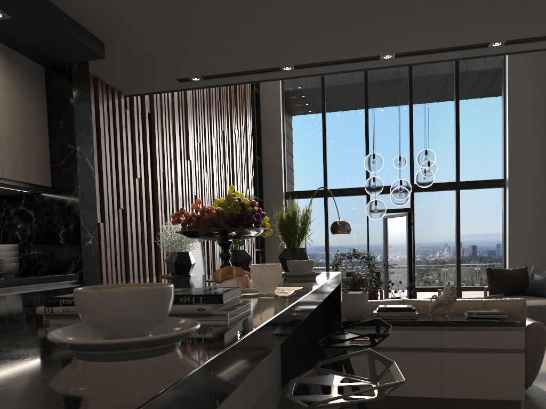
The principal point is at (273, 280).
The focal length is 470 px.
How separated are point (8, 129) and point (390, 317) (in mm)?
2915

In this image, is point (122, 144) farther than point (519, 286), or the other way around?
point (519, 286)

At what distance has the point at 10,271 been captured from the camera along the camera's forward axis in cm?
307

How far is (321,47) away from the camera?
10.5ft

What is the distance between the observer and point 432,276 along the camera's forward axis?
937 cm

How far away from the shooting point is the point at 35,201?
321cm

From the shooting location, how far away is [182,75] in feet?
11.9

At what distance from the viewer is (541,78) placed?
8.49 m

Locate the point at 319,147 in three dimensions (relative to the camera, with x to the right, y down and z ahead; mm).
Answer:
(967, -2764, 9676)

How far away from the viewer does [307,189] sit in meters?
9.78

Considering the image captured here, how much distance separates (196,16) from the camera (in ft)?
8.95

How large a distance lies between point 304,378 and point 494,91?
955 centimetres

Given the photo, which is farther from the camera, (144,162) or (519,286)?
(519,286)

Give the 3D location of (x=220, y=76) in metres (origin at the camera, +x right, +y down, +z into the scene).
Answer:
(-0.41, -1.61, 3.68)

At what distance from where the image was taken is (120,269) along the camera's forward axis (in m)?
3.88

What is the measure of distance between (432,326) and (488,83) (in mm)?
7400

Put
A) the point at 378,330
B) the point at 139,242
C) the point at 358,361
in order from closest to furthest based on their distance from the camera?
the point at 378,330 → the point at 358,361 → the point at 139,242

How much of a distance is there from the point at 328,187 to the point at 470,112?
3.06 metres

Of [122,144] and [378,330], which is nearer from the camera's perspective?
[378,330]

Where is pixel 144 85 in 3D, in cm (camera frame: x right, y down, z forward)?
(-105, -159, 381)

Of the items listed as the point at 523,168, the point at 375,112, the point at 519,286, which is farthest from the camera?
the point at 375,112

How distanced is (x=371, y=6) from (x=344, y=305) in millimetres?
2096

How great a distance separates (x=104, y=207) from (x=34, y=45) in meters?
1.20
